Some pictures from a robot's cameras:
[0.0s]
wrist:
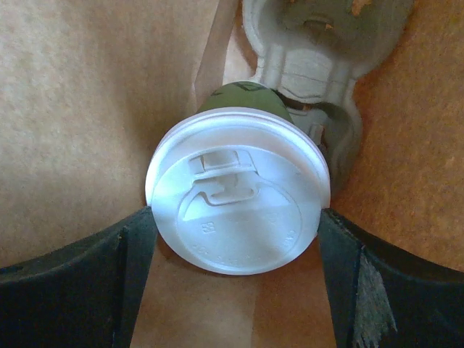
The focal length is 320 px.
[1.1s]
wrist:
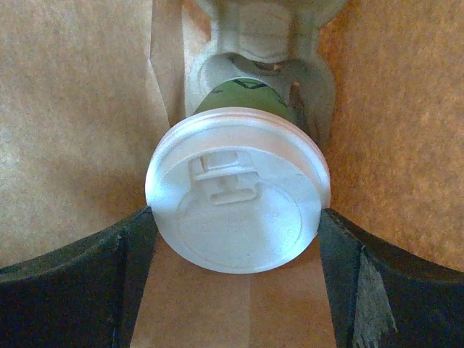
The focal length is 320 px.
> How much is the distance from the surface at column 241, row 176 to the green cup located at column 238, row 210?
1.7 centimeters
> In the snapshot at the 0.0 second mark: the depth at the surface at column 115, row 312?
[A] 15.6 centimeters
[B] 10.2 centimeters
B
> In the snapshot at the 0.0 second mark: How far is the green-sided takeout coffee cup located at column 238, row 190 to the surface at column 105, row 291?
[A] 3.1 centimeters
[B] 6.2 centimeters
B
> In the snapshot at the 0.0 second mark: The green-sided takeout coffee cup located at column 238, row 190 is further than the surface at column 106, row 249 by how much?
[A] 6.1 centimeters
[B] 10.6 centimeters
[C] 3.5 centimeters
C
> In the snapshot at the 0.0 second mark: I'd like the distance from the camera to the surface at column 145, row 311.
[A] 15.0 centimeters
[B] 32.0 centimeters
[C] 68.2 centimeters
A
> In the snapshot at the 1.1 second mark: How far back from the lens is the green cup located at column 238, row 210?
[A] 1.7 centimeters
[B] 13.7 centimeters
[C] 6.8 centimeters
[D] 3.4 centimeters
B
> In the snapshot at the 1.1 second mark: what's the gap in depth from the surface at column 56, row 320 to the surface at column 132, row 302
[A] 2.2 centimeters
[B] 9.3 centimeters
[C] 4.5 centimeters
C
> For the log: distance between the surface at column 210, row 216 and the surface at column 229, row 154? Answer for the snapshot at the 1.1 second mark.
3.2 centimeters
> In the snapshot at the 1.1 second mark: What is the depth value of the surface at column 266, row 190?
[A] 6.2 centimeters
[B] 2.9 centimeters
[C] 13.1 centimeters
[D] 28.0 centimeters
C
